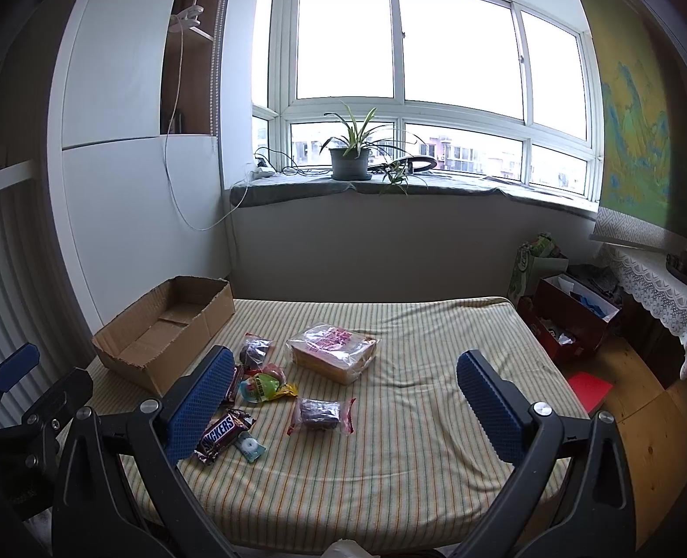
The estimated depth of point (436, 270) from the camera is 92.5 cm.
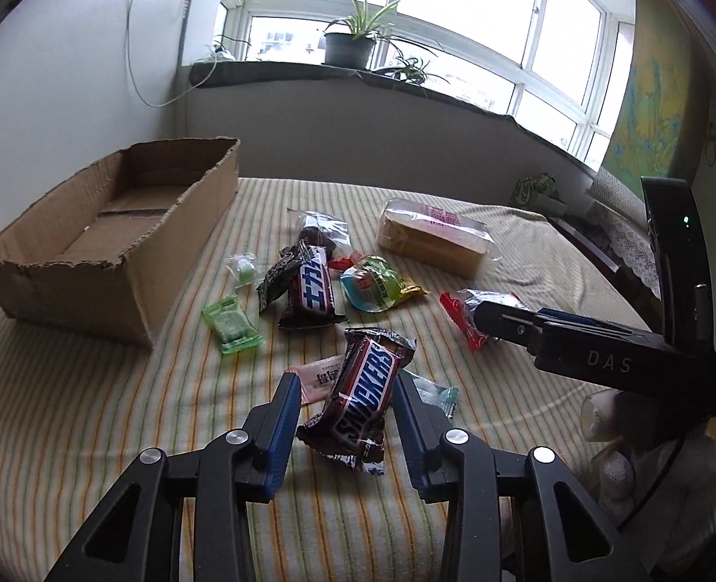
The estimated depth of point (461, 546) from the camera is 3.9 cm.
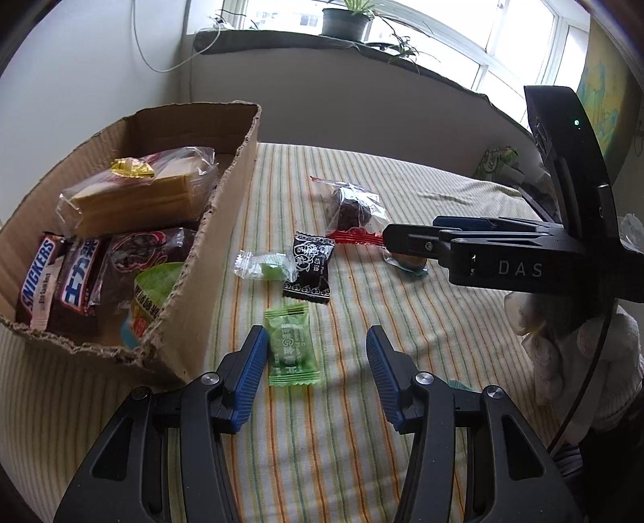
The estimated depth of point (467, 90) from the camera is 55.5 cm.
